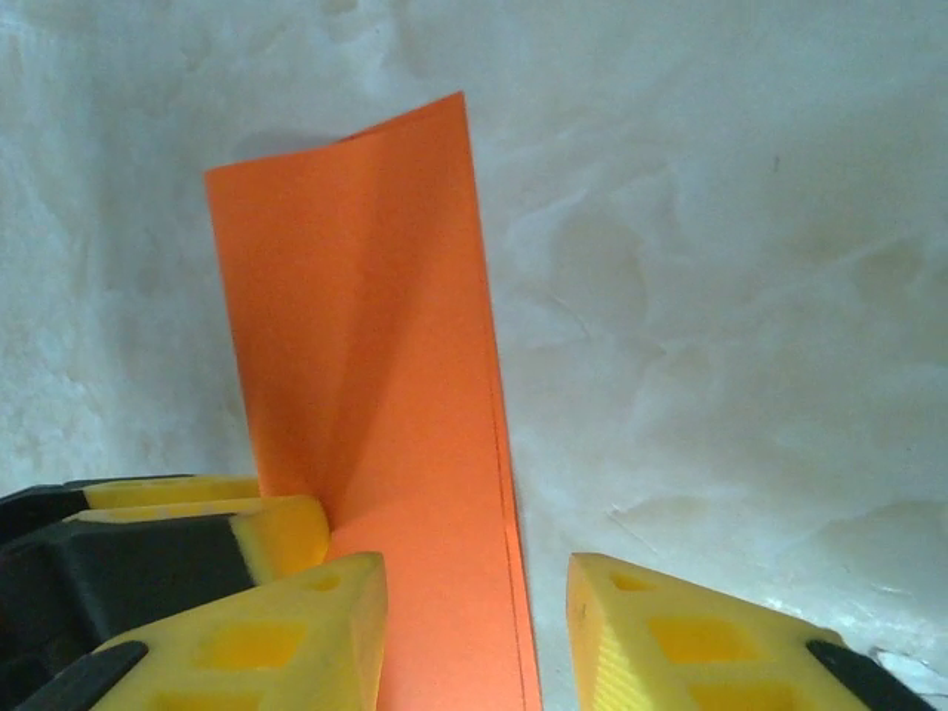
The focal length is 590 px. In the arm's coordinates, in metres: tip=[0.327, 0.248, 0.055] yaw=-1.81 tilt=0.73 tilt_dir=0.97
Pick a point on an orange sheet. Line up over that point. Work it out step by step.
Orange sheet: at (350, 248)
Where the gripper would land: (607, 491)
Offset right in the image: about -0.078 m
Offset up in the image: about 0.051 m
Image right, in the arm's axes = (cos(yaw), sin(yaw)) = (cos(-1.81), sin(-1.81)) = (-0.237, -0.972)
Image up, in the arm's axes = (-sin(yaw), cos(yaw)) = (0.972, -0.237)
Move = offset right * image right + offset up * image up = -0.078 * (-0.237, -0.972) + 0.051 * (0.972, -0.237) = (0.068, 0.064) m
New position = tip + move = (0.327, 0.248) + (0.068, 0.064) = (0.395, 0.312) m
Distance to move = sqrt(0.068^2 + 0.064^2) = 0.093 m
Lined up before the move (within 0.02 m)? 0.093 >= 0.02, so no
